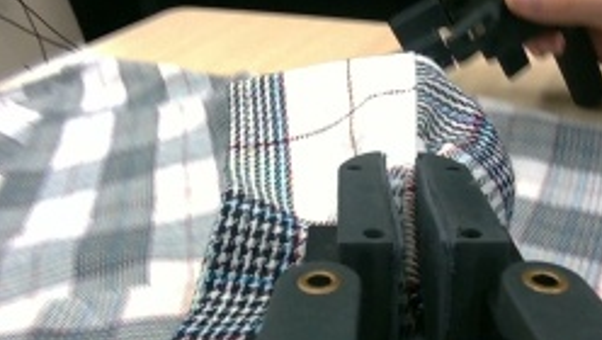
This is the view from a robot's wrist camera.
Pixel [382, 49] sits 49.1 cm from the camera.
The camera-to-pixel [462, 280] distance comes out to 7.3 cm.
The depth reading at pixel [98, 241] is 28.2 cm.
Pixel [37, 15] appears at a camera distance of 169.6 cm.
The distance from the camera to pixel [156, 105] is 42.3 cm.
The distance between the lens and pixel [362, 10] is 129.0 cm.
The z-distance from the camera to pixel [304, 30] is 56.2 cm.
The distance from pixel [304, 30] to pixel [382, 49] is 10.8 cm.
